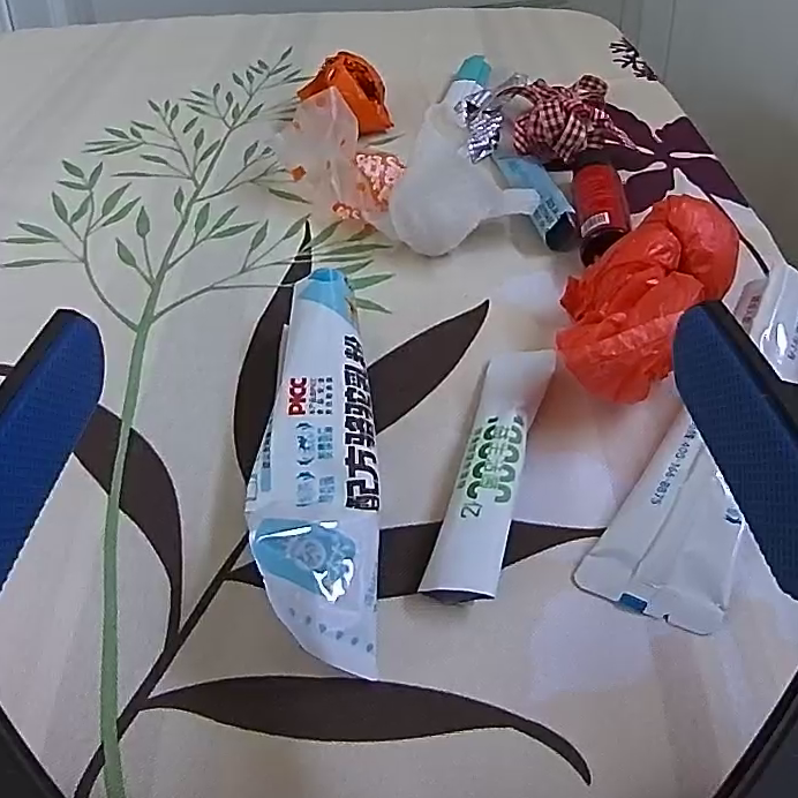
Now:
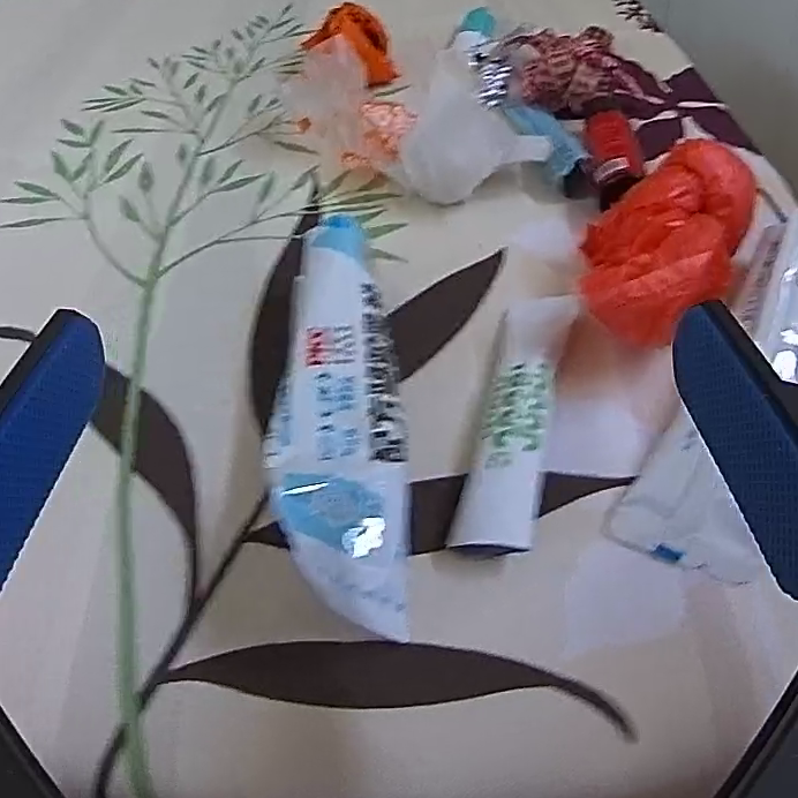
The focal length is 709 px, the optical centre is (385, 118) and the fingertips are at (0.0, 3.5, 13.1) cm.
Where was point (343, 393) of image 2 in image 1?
[321, 443]
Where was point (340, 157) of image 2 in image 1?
[331, 207]
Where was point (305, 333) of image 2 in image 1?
[288, 383]
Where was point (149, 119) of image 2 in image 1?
[147, 163]
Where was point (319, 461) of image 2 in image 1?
[296, 507]
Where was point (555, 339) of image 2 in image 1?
[532, 393]
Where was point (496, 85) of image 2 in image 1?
[488, 136]
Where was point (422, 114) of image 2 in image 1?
[411, 167]
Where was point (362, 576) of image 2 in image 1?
[334, 617]
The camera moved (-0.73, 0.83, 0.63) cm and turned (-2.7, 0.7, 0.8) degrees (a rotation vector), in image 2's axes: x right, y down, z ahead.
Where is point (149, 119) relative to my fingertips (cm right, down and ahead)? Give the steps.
Match in image 1: (147, 163)
Lens distortion: too large to triangulate
Estimated depth ≈ 35.1 cm
Right of the camera ≈ -12.2 cm
Down from the camera ≈ 0.0 cm
Offset = (right, down, depth) - fingertips = (-12.2, 0.0, 35.1) - (0.0, 3.5, 13.1) = (-12.2, -3.5, 22.0) cm
Between the fingers? no
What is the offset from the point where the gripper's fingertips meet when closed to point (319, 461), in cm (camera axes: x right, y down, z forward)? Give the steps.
Match in image 1: (296, 507)
Lens distortion: too large to triangulate
Estimated depth ≈ 16.4 cm
Right of the camera ≈ -1.7 cm
Down from the camera ≈ 8.7 cm
Offset = (right, down, depth) - fingertips = (-1.7, 8.7, 16.4) - (0.0, 3.5, 13.1) = (-1.7, 5.2, 3.3) cm
Between the fingers? no
